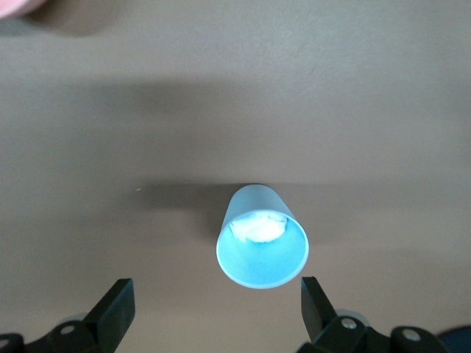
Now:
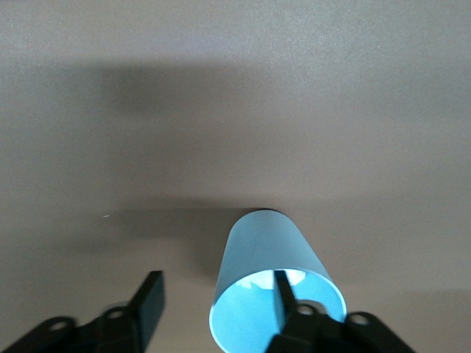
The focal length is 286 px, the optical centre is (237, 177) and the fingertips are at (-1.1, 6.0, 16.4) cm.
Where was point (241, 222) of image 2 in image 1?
[237, 193]
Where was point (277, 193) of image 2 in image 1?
[265, 172]
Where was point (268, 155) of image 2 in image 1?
[258, 144]
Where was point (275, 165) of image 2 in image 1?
[263, 151]
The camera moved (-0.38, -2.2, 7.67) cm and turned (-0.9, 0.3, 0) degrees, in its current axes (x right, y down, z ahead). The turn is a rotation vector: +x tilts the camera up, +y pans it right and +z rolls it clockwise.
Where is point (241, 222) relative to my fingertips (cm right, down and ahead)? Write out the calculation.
Same point in image 1: (237, 193)
Lens distortion: small
With the camera's turn undone = (237, 193) rotated by (0.9, -0.3, 0) degrees = (236, 188)
Disparity in y = 188 − 222 = -34 px
Pixels from centre = 188 − 177 = 11 px
Depth = (focal length × move down − pixels from centre × move ahead) ÷ disparity = (286 × (-2.2) − 11 × 7.67) ÷ (-34) = (-629.2 − 84.37) ÷ (-34) = -713.57 ÷ (-34) = 21.0 cm
Right of the camera = (x − centre x) × depth ÷ focal length = (241 − 237) × 21.0 ÷ 286 = 0.3 cm
Down from the camera = (y − centre y) × depth ÷ focal length = (222 − 177) × 21.0 ÷ 286 = 3.3 cm
Offset = (right, down, depth) − fingertips = (0.3, 3.3, 21.0) − (-1.1, 6.0, 16.4) = (1.4, -2.7, 4.6) cm
Would the fingertips close on that exact spot? no
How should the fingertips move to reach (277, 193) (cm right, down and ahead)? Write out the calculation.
Same point in image 1: (265, 172)
Lens distortion: small
With the camera's turn undone = (265, 172) rotated by (0.9, -0.3, 0) degrees = (263, 168)
Disparity in y = 168 − 193 = -25 px
Pixels from centre = 168 − 177 = -9 px
Depth = (focal length × move down − pixels from centre × move ahead) ÷ disparity = (286 × (-2.2) − (-9) × 7.67) ÷ (-25) = (-629.2 − (-69.03)) ÷ (-25) = -560.17 ÷ (-25) = 22.4 cm
Right of the camera = (x − centre x) × depth ÷ focal length = (277 − 237) × 22.4 ÷ 286 = 3.1 cm
Down from the camera = (y − centre y) × depth ÷ focal length = (193 − 177) × 22.4 ÷ 286 = 1.3 cm
Offset = (right, down, depth) − fingertips = (3.1, 1.3, 22.4) − (-1.1, 6.0, 16.4) = (4.2, -4.7, 6.0) cm
Would the fingertips close on that exact spot? no
